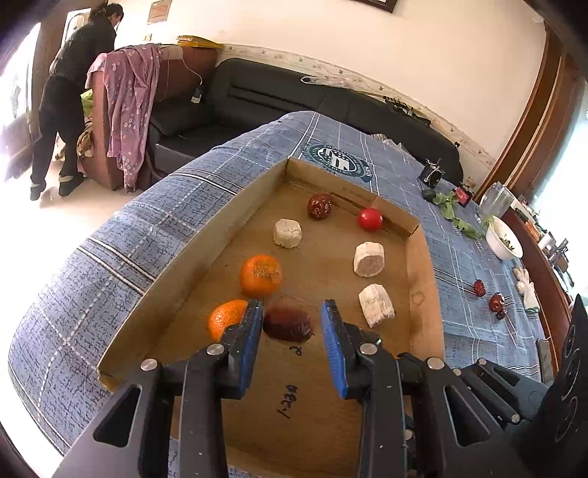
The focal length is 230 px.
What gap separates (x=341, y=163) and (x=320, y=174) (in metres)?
0.165

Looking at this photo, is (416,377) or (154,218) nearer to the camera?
(416,377)

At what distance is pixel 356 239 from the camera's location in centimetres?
26.1

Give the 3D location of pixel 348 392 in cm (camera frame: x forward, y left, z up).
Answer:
(6.3, -1.9, -4.9)

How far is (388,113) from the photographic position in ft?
3.678

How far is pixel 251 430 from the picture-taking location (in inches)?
3.97

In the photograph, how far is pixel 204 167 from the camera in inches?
10.40

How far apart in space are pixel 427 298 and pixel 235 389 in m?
0.202

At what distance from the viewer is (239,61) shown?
1144 mm

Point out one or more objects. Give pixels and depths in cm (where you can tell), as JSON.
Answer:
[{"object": "dark red date", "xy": [286, 323]}, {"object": "white bowl", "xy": [503, 242]}, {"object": "shallow cardboard box", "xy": [419, 264], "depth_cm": 23.8}, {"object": "red tomato", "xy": [369, 219], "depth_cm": 26.8}]

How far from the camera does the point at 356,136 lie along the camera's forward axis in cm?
59.5

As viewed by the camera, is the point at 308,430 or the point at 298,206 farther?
the point at 298,206

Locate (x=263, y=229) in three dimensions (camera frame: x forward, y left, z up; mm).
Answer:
(223, 29, 17)

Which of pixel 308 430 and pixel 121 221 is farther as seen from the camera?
pixel 121 221

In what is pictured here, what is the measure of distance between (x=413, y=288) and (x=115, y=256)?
0.295 m

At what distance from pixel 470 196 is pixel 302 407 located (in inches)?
28.57

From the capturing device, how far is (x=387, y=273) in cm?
23.8

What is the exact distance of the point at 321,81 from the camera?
1115 mm
